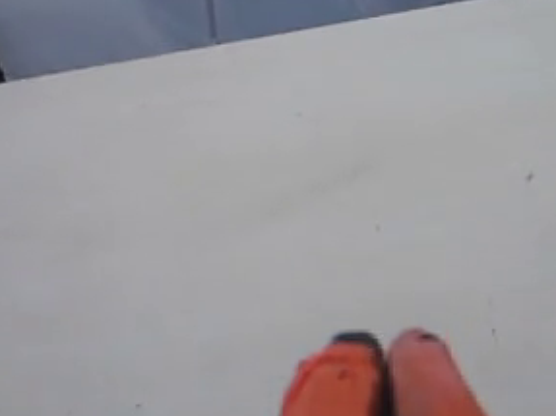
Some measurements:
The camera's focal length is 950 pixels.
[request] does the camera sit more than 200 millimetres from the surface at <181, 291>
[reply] yep
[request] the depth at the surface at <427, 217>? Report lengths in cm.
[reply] 48.1 centimetres
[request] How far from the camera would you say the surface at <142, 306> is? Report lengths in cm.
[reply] 48.0 centimetres
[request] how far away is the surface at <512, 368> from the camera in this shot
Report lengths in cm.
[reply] 38.7 centimetres
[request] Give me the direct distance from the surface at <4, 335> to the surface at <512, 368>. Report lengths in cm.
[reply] 24.9 centimetres
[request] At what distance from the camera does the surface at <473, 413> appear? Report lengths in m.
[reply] 0.095 metres
